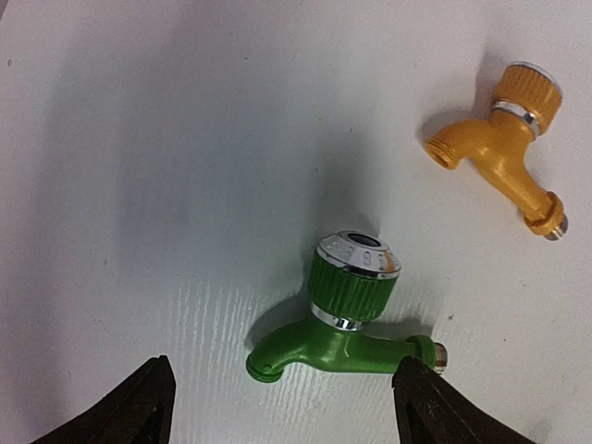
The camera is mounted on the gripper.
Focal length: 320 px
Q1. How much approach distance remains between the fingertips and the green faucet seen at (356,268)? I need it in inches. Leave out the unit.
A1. 1.6

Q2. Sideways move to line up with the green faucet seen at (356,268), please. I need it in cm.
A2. right: 2.7

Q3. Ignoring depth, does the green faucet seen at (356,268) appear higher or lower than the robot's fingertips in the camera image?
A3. higher

